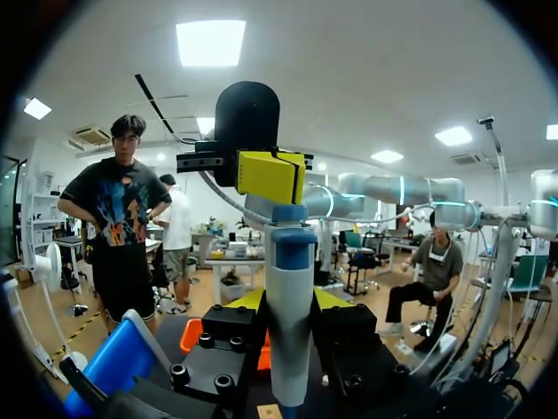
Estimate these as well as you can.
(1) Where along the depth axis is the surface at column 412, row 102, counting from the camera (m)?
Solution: 1.659 m
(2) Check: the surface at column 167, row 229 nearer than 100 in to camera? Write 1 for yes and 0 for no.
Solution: 1
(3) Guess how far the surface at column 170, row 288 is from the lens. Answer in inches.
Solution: 92.4 in
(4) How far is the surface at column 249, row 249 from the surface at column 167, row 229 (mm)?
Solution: 927 mm
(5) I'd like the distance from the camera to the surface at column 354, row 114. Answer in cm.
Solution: 235.5 cm
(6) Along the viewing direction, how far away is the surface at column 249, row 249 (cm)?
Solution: 188.5 cm
